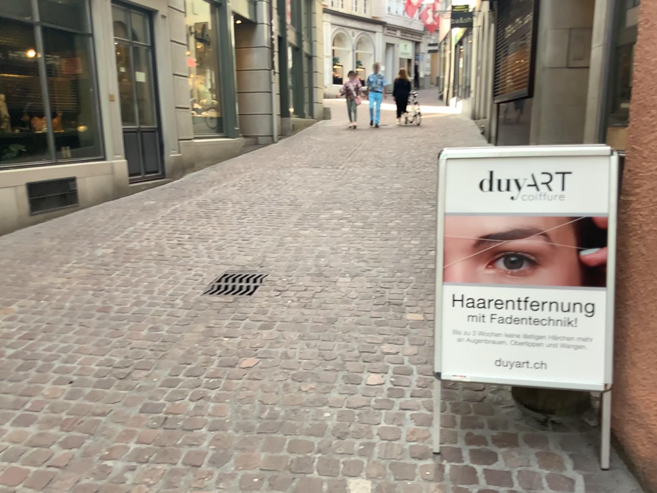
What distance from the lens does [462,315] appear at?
2.08 m

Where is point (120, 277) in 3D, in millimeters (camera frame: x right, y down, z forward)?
(-1574, 238, 4234)

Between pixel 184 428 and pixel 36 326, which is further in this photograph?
pixel 36 326

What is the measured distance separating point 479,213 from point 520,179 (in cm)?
19

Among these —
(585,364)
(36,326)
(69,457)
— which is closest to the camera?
(585,364)

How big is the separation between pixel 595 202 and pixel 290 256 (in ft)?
9.59

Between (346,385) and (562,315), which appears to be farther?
(346,385)

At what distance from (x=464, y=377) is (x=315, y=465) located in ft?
2.16

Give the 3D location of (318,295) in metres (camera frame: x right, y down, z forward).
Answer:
(-0.03, 0.33, 3.75)

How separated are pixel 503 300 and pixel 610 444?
0.66 metres

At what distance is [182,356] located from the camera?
2.97 meters

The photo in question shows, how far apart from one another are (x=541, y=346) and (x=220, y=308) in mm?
2172

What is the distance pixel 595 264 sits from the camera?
198 centimetres

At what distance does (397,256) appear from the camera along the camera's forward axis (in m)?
4.47

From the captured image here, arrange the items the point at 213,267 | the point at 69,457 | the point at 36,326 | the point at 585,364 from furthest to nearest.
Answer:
1. the point at 213,267
2. the point at 36,326
3. the point at 69,457
4. the point at 585,364

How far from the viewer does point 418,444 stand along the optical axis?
2.16 meters

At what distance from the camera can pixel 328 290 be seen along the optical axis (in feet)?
12.6

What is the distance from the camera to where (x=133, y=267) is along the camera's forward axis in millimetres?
4473

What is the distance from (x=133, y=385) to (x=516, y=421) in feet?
5.91

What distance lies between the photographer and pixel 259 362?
2.88 metres

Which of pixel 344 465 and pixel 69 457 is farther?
pixel 69 457

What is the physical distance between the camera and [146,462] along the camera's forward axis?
2158 millimetres

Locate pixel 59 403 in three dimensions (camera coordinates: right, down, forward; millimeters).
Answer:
(-1248, 739, 2574)
